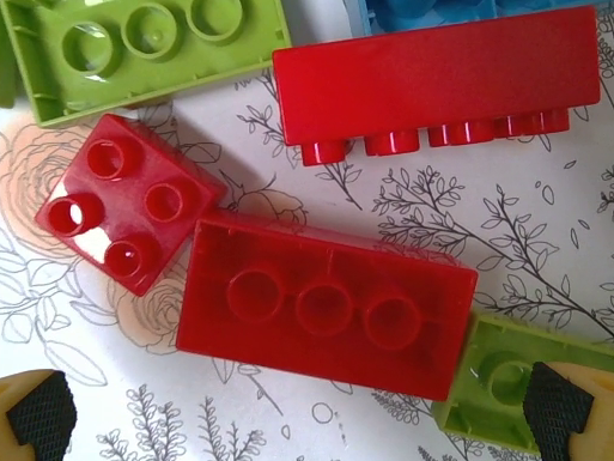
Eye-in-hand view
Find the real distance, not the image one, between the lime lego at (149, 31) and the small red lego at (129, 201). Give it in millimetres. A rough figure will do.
43 mm
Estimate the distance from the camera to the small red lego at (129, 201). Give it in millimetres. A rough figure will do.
107 mm
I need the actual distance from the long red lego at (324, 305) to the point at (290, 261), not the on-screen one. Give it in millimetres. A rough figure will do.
13 mm
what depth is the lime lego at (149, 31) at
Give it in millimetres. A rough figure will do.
112 mm
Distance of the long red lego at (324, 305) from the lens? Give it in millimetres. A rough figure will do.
107 mm
